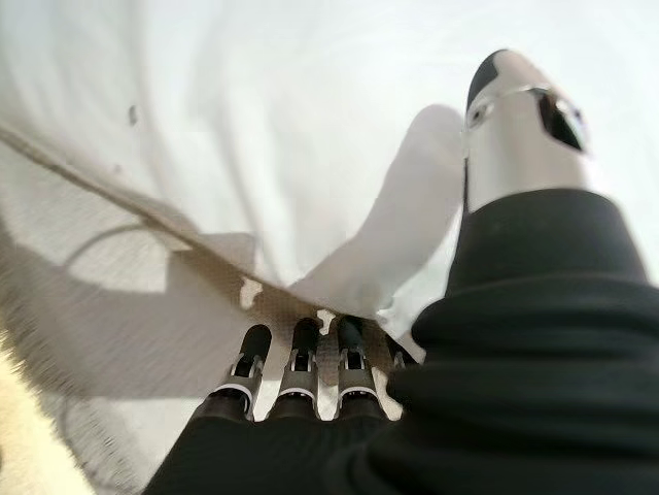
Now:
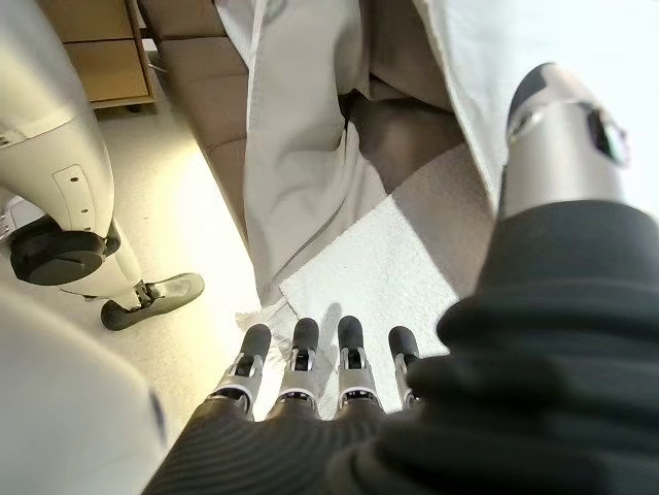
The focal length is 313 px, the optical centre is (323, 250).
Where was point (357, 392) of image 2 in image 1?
on the gripper
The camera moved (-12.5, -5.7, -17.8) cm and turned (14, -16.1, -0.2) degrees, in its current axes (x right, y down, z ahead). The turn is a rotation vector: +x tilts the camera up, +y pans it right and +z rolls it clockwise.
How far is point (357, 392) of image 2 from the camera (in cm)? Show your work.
Match in image 1: it moves with the camera, so can't triangulate
Depth by eye ≈ 9.3 cm
